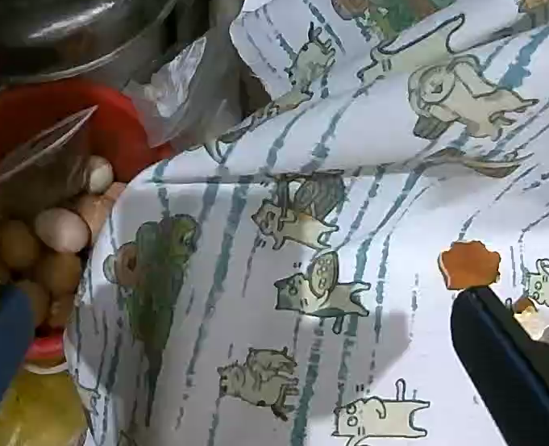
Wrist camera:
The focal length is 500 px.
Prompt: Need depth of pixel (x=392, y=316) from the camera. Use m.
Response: 0.261 m

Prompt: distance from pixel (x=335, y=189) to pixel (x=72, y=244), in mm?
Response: 268 mm

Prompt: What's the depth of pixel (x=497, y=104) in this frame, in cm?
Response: 14.5 cm

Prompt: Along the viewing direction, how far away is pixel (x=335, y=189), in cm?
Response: 24.0 cm

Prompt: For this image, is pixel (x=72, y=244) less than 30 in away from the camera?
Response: Yes

